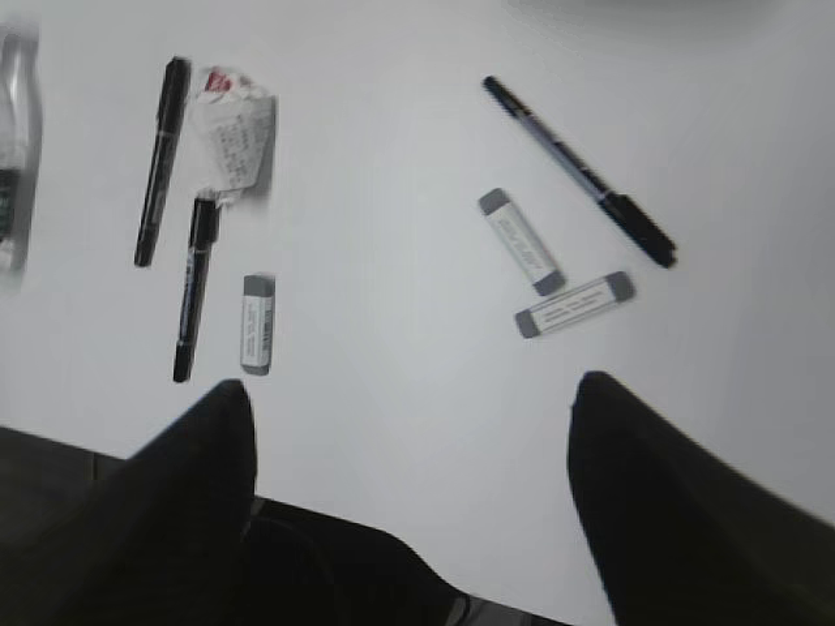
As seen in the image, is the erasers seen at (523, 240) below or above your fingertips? above
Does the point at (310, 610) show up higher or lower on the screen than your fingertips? lower
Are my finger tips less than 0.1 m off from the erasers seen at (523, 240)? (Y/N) N
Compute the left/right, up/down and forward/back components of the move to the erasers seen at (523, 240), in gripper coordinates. right: 0.064 m / down: 0.047 m / forward: 0.228 m
